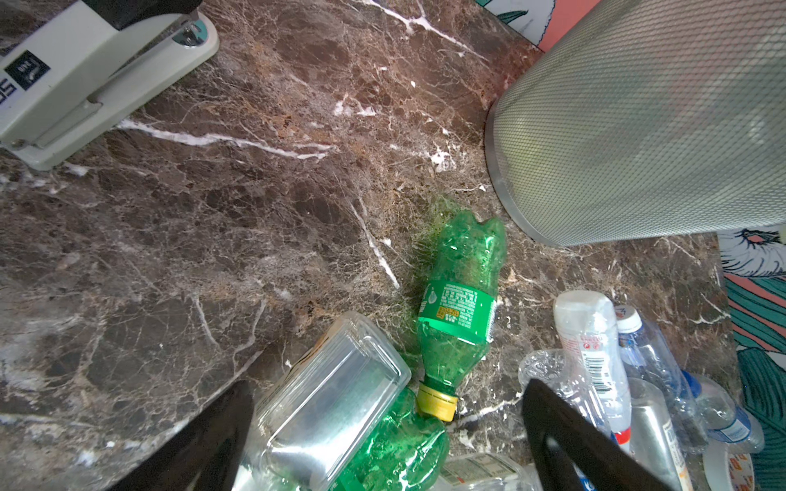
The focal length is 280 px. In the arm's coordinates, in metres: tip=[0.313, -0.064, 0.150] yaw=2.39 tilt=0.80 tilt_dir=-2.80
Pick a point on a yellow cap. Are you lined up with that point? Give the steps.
Yellow cap: pixel (437, 403)
Going straight down, the gripper lands at: (321, 356)
Offset right in the picture: about 0.092 m
Offset up in the picture: about -0.040 m
Picture right, in the arm's axes = (cos(yaw), sin(yaw)) = (cos(2.39), sin(2.39)) = (-0.731, 0.683)
Picture up, in the arm's axes = (-sin(yaw), cos(yaw)) = (-0.683, -0.731)
Move = offset right * picture right + offset up * picture up = 0.092 * (-0.731, 0.683) + (-0.040) * (-0.683, -0.731) = (-0.040, 0.092) m
New position = tip + move = (0.313, -0.064) + (-0.040, 0.092) = (0.273, 0.028) m
Length of the move = sqrt((-0.040)^2 + 0.092^2) = 0.100 m
Lined up (within 0.02 m)? 0.100 >= 0.02, so no
